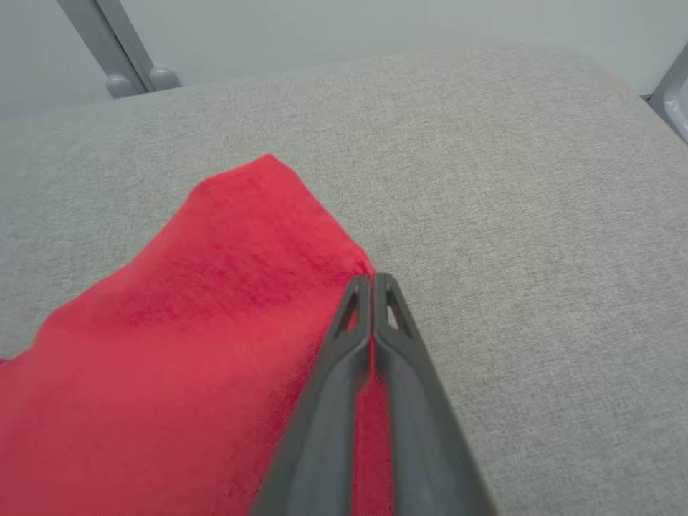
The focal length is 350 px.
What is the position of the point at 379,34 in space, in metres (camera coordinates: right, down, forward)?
(0.055, -0.348, 0.542)

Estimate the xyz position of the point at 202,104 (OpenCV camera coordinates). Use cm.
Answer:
(-10.9, -11.8, 27.4)

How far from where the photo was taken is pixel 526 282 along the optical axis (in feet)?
0.593

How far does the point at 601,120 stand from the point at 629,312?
159 mm

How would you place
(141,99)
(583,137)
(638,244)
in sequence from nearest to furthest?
(638,244) < (583,137) < (141,99)

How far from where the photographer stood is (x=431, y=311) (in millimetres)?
173

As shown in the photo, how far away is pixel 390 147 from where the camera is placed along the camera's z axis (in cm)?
23.4

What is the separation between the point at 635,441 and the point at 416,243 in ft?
0.433

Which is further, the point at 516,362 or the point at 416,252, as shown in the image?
the point at 416,252

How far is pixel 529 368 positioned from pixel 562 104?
0.215m

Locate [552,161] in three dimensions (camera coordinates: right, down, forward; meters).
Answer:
(0.139, -0.064, 0.227)

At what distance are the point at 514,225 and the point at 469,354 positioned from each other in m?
0.084

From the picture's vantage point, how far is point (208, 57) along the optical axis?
54.5 centimetres

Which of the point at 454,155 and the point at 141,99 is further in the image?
the point at 141,99

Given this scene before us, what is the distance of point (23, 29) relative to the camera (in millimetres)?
475

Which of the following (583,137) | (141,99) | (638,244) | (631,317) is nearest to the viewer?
(631,317)

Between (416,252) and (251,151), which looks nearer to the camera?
(416,252)

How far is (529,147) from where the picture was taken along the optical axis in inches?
9.20

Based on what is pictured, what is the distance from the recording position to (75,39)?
496mm

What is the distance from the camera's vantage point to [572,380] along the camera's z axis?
0.512ft

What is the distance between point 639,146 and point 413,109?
0.530 ft

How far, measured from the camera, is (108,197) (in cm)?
22.1

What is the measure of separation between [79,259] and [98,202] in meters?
0.041
